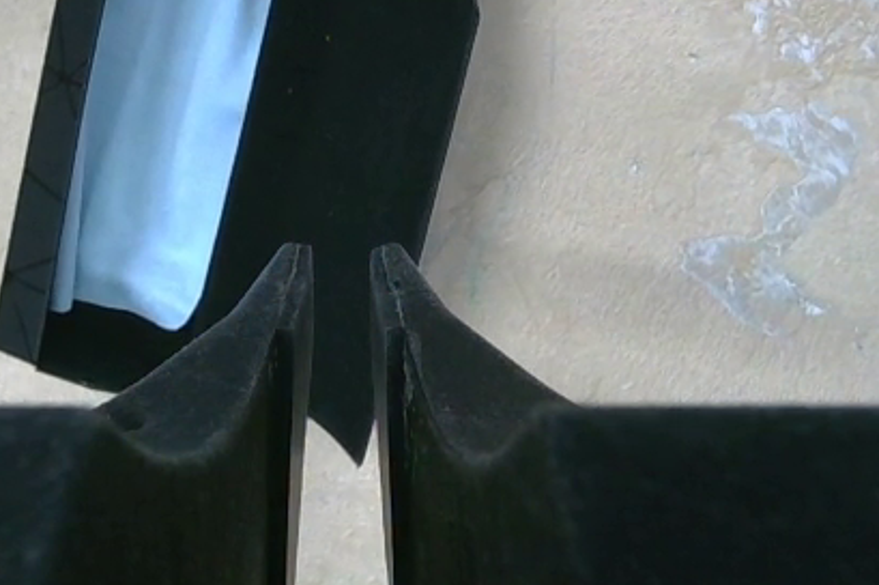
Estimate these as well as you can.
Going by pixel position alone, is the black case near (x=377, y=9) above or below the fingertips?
above
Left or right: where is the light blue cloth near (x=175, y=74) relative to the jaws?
left
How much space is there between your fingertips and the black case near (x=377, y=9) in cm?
roughly 8.9 cm
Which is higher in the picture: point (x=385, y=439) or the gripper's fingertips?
the gripper's fingertips
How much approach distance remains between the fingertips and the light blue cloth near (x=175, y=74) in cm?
roughly 8.4 cm
